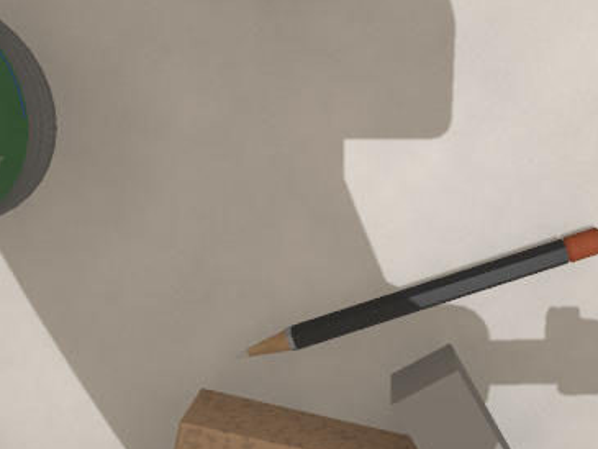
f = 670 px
In this picture, how far from the camera is the pencil at (433, 292)?
(A) 8.5 centimetres (B) 3.9 centimetres (C) 18.4 centimetres (D) 39.9 centimetres

C

What's the depth to the block at (459, 441)?
(A) 5.1 centimetres (B) 2.8 centimetres (C) 9.5 centimetres (D) 17.5 centimetres

D

what depth is pixel (90, 23) at
(A) 19.1 centimetres (B) 33.6 centimetres

A

In this picture, how far from the camera is pixel (221, 408)?
(A) 19.4 centimetres (B) 30.7 centimetres

A

